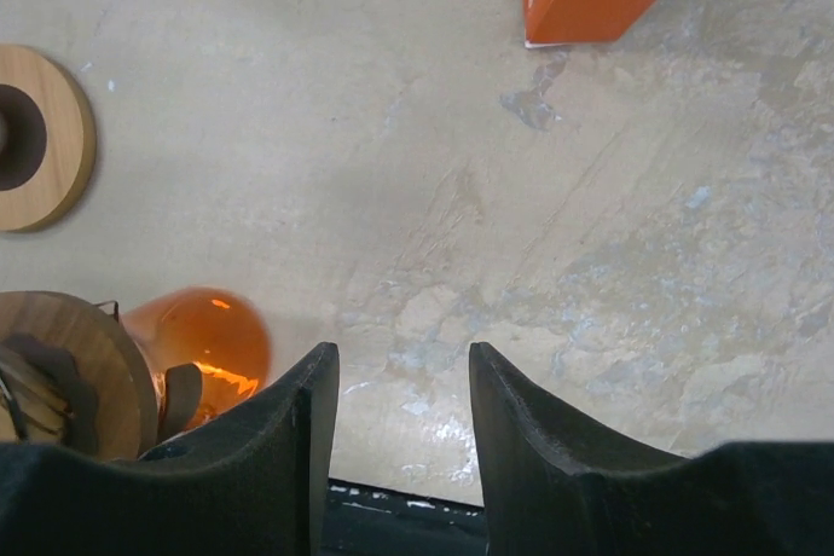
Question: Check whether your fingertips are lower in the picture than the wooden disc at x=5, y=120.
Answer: Yes.

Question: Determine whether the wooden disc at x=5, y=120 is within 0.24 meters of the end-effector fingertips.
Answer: No.

